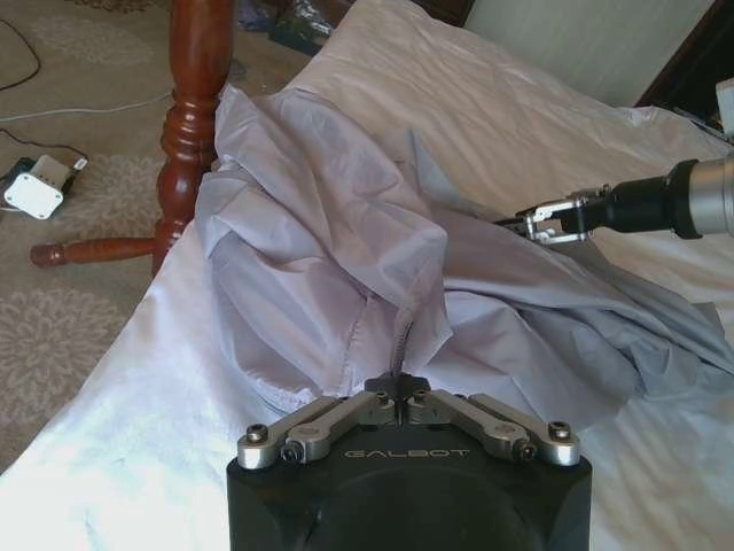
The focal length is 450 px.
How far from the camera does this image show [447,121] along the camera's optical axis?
2.730ft

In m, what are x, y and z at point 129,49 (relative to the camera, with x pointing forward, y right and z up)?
(1.996, -1.068, 1.028)

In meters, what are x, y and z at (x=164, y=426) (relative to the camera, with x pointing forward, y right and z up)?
(0.269, -0.122, -0.087)

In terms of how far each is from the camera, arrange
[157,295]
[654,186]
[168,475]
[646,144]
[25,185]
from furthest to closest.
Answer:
[646,144], [25,185], [654,186], [157,295], [168,475]

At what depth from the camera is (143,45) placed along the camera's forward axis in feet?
6.825

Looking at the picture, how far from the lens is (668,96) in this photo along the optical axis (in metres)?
3.374

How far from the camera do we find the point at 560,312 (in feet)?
1.355

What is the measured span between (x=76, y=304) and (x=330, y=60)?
2.543 feet

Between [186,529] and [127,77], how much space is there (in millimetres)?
2048

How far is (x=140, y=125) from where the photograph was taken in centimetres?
160.7

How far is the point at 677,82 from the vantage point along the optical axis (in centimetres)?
330.7

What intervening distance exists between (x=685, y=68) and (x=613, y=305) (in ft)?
12.626

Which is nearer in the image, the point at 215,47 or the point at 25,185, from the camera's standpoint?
the point at 215,47

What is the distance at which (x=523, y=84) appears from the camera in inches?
53.39

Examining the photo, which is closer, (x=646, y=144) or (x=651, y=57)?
(x=646, y=144)

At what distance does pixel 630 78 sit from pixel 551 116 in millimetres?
2932

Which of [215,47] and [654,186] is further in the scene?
[215,47]

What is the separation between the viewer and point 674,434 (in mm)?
461

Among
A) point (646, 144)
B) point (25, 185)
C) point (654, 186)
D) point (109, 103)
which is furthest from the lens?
point (109, 103)

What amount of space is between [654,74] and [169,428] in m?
4.231

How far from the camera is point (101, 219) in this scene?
4.019ft

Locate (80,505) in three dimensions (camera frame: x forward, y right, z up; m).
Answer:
(0.237, -0.152, -0.119)

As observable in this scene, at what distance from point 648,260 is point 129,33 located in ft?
7.800
